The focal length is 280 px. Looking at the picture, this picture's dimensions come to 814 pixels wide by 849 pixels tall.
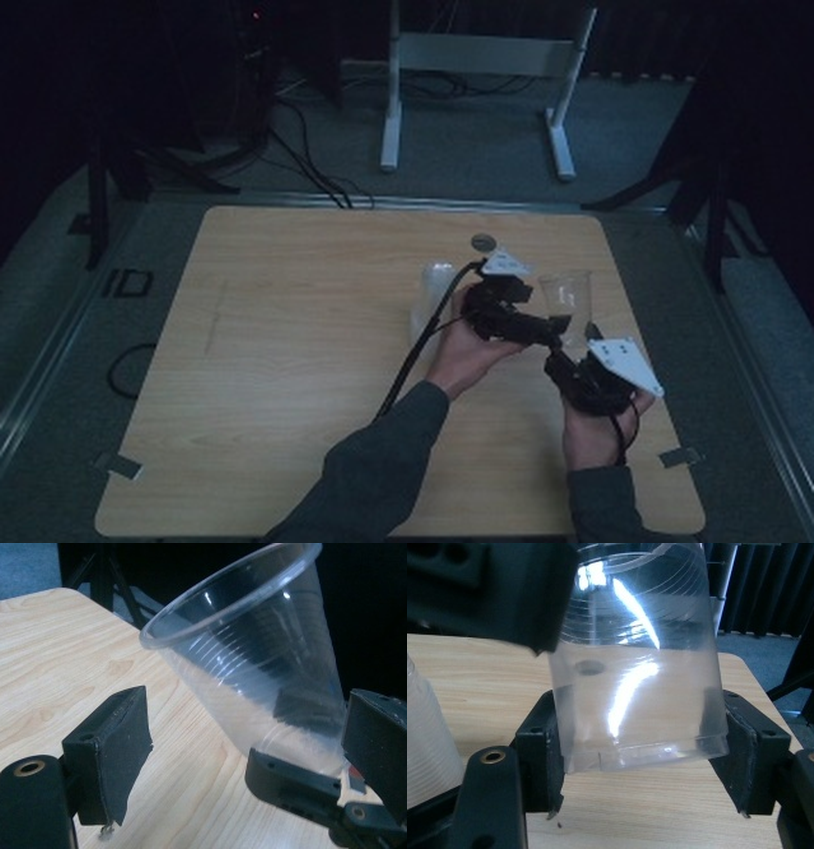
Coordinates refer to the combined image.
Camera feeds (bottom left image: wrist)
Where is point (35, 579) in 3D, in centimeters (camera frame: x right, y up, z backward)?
(-88.8, 61.6, -151.2)

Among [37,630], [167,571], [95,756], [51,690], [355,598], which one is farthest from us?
[167,571]

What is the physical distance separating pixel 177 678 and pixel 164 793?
6.29 inches

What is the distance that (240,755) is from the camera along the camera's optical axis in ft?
1.011

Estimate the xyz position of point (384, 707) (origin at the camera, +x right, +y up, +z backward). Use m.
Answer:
(0.056, -0.003, -0.081)

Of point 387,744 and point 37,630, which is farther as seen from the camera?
point 37,630

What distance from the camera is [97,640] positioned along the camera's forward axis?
1.241 feet

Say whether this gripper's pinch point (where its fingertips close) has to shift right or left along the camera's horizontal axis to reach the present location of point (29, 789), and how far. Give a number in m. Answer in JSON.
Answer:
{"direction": "left", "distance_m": 0.053}

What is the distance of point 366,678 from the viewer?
3.111ft

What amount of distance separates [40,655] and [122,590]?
1.107 meters

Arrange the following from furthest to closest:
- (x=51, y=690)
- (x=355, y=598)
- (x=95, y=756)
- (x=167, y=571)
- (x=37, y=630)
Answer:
(x=167, y=571)
(x=355, y=598)
(x=37, y=630)
(x=51, y=690)
(x=95, y=756)

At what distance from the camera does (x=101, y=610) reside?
16.94 inches

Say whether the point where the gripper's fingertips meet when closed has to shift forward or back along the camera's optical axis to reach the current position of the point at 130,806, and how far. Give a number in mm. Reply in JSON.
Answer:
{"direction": "forward", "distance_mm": 127}

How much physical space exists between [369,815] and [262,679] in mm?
66

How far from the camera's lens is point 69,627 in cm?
38.1

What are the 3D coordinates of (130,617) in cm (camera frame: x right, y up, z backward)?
(-38.0, 41.0, -147.5)

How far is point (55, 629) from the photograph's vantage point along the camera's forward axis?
371 millimetres

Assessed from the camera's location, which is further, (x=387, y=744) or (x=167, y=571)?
(x=167, y=571)

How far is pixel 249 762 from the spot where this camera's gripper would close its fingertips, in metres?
0.025

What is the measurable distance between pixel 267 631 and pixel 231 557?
1.117 meters

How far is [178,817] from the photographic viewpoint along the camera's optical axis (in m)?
0.242

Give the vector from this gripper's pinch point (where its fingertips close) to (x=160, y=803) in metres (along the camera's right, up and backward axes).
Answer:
(-0.054, -0.088, -0.135)

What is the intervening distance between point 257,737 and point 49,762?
0.243 feet

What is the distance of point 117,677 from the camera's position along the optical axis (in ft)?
1.120

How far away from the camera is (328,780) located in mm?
108

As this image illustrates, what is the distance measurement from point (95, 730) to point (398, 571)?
3.302ft

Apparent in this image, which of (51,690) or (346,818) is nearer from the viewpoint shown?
(346,818)
